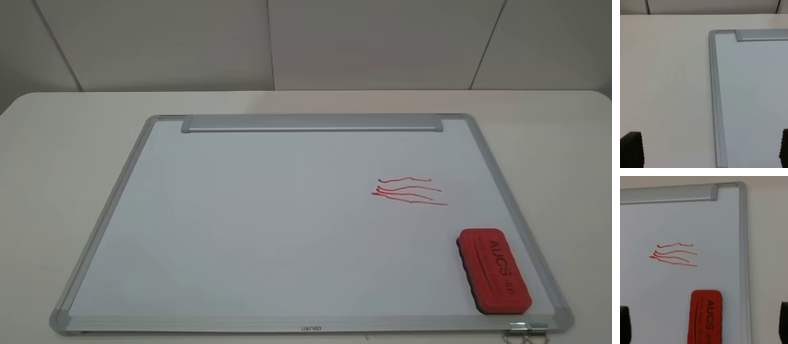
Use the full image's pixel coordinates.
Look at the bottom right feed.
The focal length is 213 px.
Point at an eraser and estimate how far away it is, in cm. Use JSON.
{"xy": [705, 315], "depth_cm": 38.1}
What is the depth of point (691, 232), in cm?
48.9
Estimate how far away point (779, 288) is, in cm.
41.7
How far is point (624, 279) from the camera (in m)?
0.464
